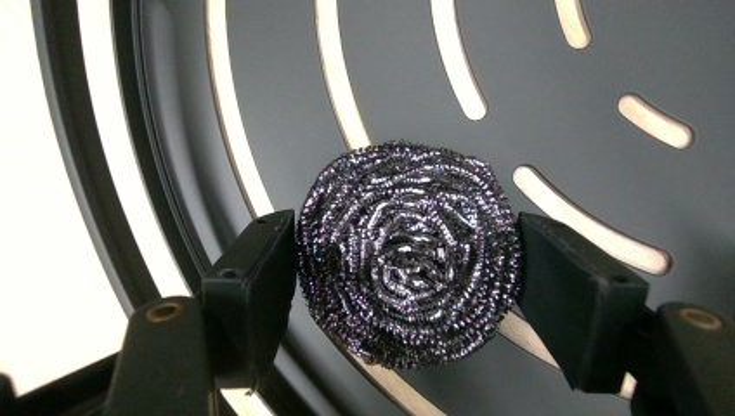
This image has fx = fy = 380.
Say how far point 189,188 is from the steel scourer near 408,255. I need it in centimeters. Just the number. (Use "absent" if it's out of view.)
9.2
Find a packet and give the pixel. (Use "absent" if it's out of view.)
absent
